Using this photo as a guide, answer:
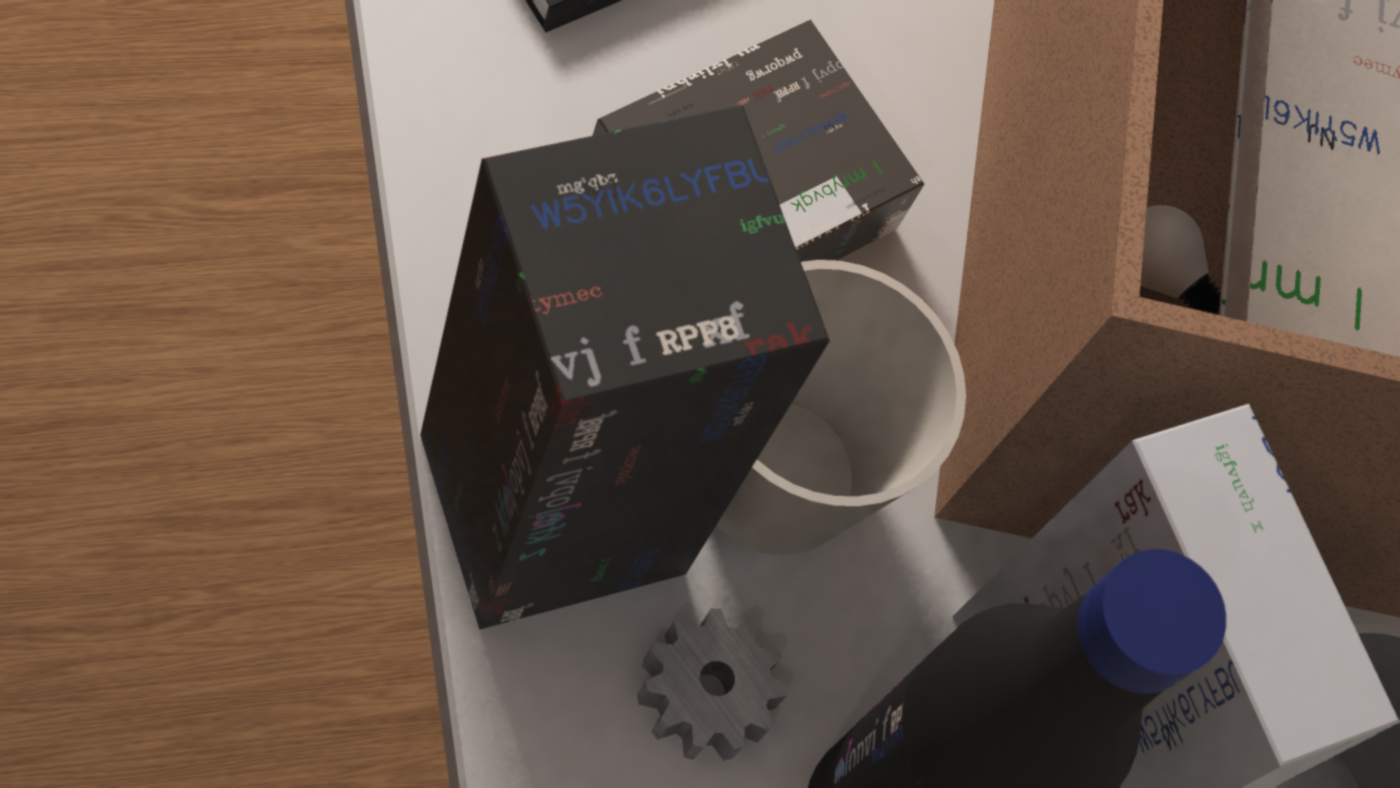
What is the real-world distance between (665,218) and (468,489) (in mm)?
150

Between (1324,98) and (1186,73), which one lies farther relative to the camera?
(1186,73)

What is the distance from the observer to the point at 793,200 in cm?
76.8

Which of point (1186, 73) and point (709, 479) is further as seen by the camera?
point (1186, 73)

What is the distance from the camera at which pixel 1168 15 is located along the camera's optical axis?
86.9 centimetres

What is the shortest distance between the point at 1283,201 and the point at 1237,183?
0.068ft

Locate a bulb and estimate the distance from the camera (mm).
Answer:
(1177, 259), 798 mm

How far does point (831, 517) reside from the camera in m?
0.69

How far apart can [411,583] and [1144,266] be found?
0.81 metres

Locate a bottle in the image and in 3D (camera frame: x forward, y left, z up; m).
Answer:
(1039, 688), at (0.561, -0.084, -0.073)

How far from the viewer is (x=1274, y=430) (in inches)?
26.44

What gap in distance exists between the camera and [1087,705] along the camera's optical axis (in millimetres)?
549

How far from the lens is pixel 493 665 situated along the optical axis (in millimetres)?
726

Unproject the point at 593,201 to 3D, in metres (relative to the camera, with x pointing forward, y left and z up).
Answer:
(0.573, 0.027, 0.048)

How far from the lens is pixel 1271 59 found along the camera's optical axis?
75.8cm

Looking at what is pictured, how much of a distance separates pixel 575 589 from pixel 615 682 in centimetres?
3.5

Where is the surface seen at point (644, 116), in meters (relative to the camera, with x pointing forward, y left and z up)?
(0.769, 0.019, 0.094)

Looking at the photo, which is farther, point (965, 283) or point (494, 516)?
point (965, 283)

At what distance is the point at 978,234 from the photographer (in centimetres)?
80.1
